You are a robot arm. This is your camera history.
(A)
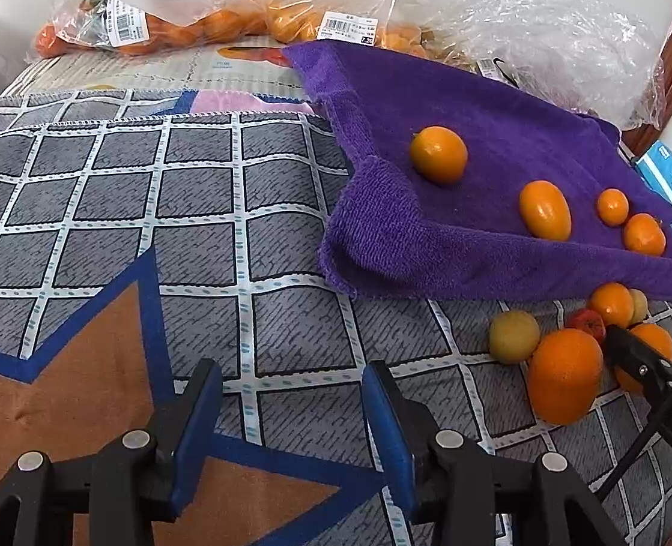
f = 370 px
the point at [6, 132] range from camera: 15.3 cm.
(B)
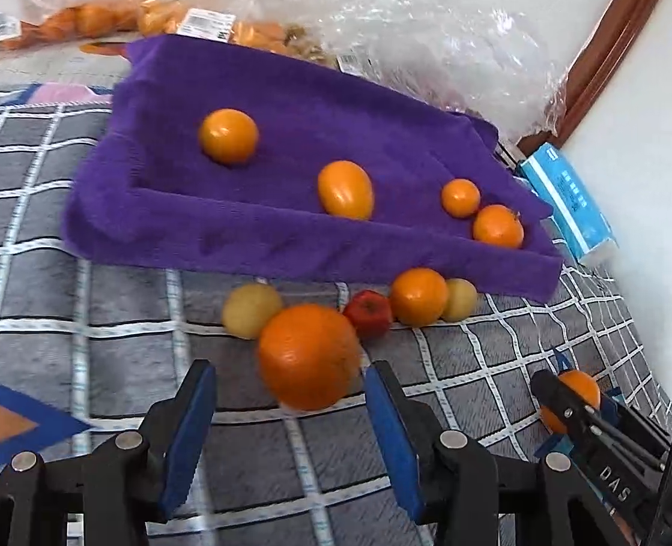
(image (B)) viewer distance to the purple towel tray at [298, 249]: 16.6 cm.
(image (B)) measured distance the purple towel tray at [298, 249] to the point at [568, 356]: 24.6 cm.
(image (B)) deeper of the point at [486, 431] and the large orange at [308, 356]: The point at [486, 431].
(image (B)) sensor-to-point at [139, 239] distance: 13.4 cm.
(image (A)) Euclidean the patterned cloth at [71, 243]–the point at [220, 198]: 7.4 cm.
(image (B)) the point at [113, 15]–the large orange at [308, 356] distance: 39.0 cm.
